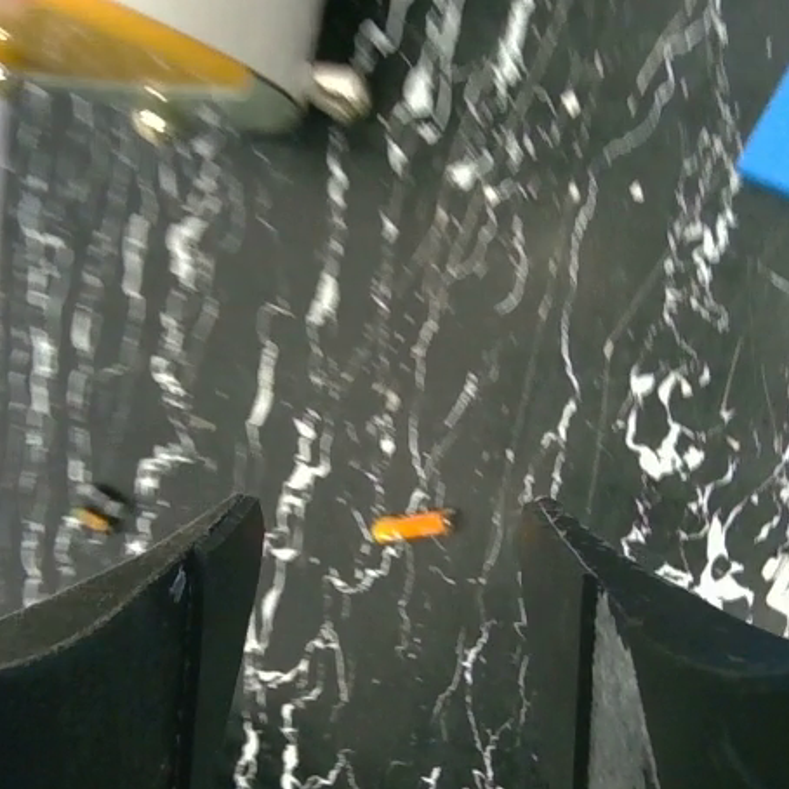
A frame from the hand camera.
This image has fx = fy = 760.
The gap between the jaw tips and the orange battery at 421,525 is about 20.3cm.
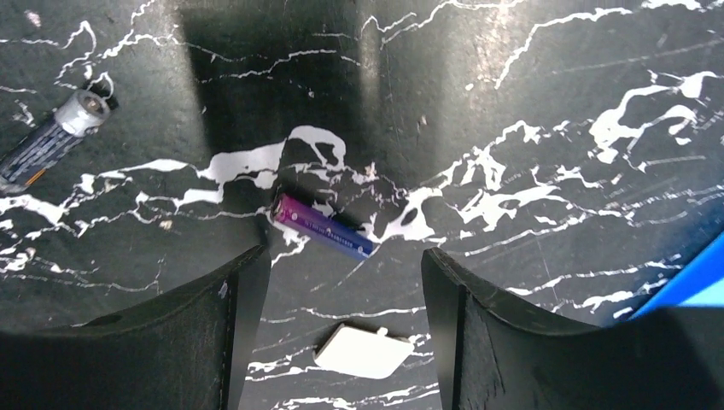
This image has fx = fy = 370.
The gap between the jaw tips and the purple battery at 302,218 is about 2.3cm.
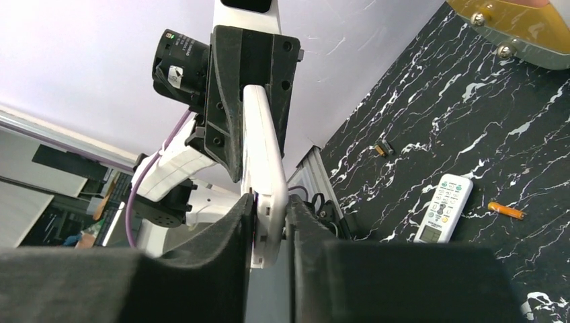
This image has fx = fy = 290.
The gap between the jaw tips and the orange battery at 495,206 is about 39.7cm.
